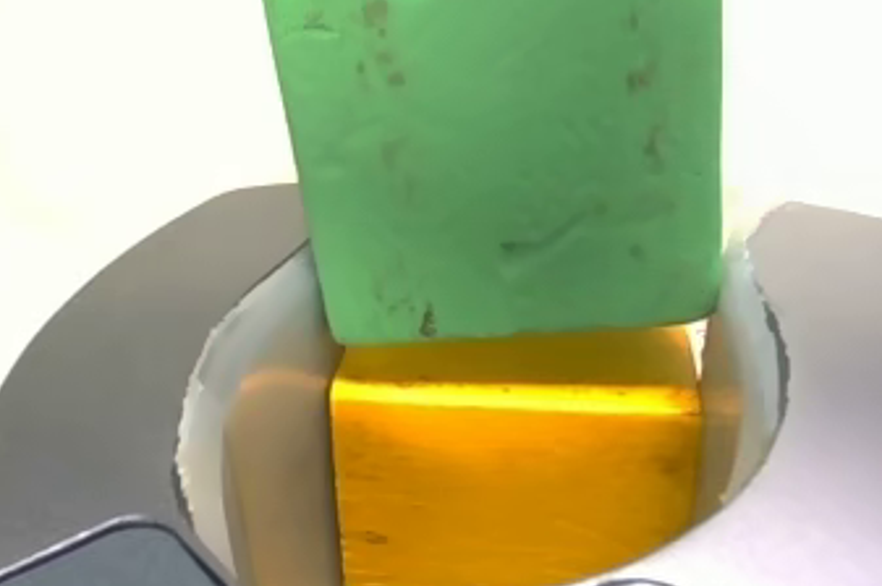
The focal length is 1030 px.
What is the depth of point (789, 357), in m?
0.077
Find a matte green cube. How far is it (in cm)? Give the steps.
Location: (506, 105)
Opposite edges: (295, 162), (717, 115)
Span in the image = √((717 - 295)² + (162 - 115)²) = 425 px
True span ≈ 3.6 cm
Distance = focal length × true span / span in the image = 1030 × 3.6 / 425 = 8.7 cm
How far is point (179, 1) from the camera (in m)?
0.176
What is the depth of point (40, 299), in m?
0.207
